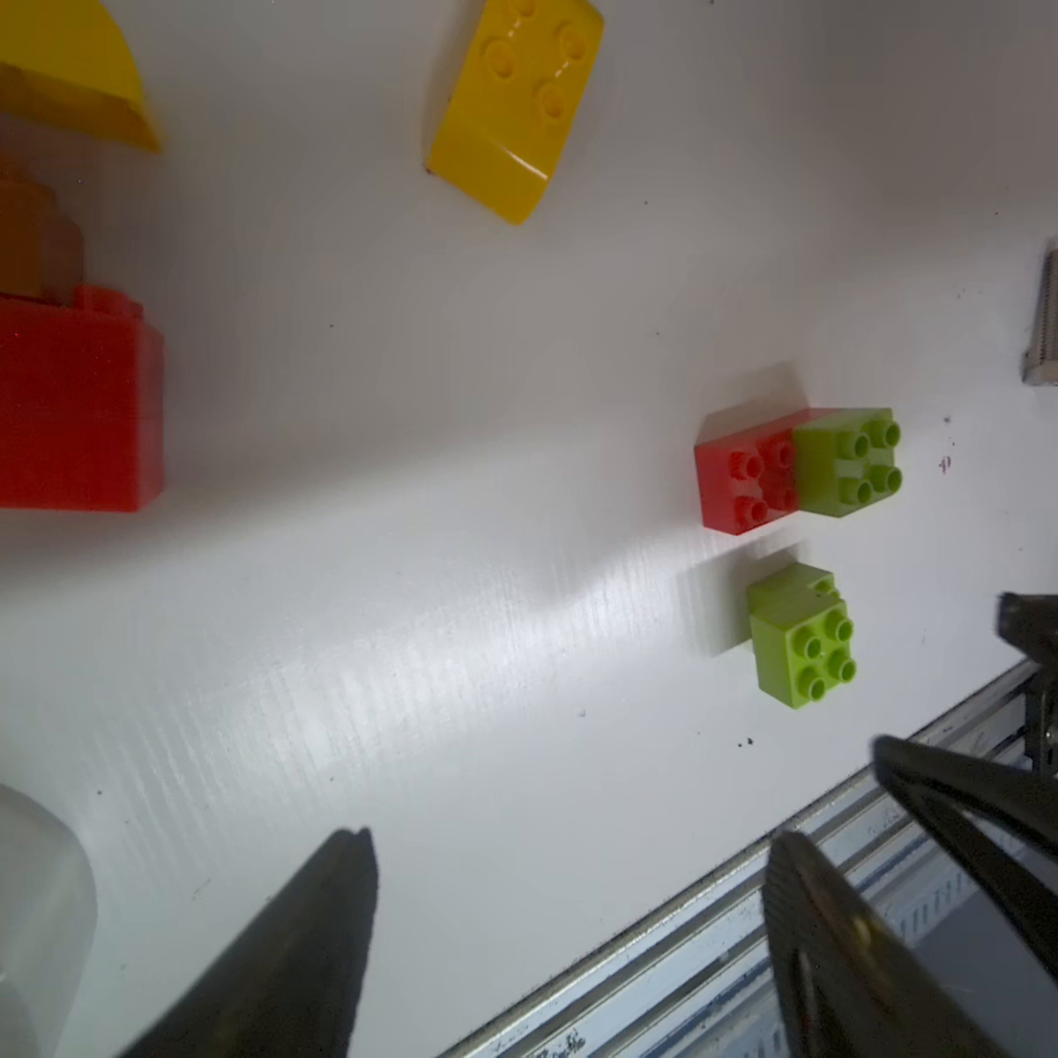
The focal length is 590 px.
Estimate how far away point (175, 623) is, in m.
0.160
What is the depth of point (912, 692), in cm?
31.4
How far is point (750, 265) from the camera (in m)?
0.223
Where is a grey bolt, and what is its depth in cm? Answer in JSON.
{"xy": [1055, 315], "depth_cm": 30.1}
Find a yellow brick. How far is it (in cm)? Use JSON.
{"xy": [513, 99], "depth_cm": 15.8}
